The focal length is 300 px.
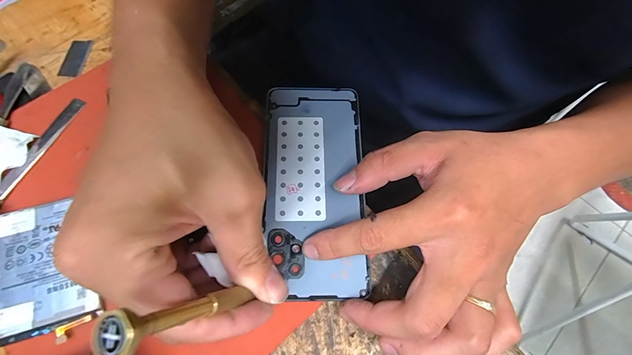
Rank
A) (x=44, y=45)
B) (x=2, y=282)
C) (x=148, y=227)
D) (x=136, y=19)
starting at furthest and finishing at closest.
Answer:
(x=44, y=45)
(x=2, y=282)
(x=136, y=19)
(x=148, y=227)

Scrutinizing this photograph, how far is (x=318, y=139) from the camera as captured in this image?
22.3 cm

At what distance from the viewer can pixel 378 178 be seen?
18.4 centimetres

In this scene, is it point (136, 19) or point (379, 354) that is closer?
point (136, 19)

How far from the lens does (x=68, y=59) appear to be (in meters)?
0.251

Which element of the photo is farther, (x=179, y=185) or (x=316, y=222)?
(x=316, y=222)

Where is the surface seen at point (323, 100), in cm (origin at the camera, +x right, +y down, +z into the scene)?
(0.6, -6.1, 23.5)

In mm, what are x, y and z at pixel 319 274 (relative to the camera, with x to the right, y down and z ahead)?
(2, 62, 191)

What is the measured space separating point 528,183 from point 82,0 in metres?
0.393

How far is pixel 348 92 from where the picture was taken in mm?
237

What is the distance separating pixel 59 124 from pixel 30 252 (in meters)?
0.094

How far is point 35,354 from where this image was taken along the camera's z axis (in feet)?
0.554

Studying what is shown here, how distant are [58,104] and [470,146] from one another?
0.299 meters

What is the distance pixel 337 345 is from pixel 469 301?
0.081 meters

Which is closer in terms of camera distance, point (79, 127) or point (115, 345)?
point (115, 345)

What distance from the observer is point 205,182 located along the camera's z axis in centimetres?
12.2

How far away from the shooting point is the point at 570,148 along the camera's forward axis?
0.621 ft

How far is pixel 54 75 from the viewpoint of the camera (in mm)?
244

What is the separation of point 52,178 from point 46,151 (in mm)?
23

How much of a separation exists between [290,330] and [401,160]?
0.124 m

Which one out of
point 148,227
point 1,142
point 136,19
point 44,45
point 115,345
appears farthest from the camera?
point 44,45

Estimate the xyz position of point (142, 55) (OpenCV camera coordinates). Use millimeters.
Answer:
(-77, -54, 131)

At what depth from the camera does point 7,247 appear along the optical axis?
18.5cm
